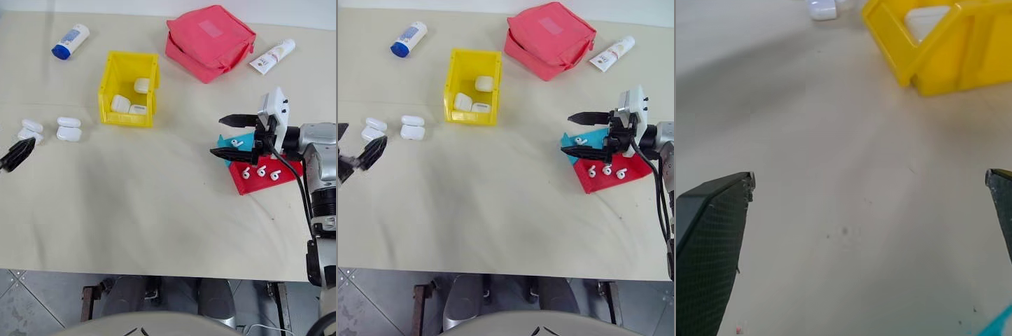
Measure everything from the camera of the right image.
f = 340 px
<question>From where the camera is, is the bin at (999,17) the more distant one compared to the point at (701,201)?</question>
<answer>yes</answer>
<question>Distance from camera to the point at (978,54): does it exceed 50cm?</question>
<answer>no</answer>
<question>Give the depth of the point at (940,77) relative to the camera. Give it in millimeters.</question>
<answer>250mm</answer>
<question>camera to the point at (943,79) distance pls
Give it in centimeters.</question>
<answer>25.3cm</answer>
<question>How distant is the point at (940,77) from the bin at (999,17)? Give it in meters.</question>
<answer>0.056m</answer>
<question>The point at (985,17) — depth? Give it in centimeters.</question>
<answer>21.7cm</answer>
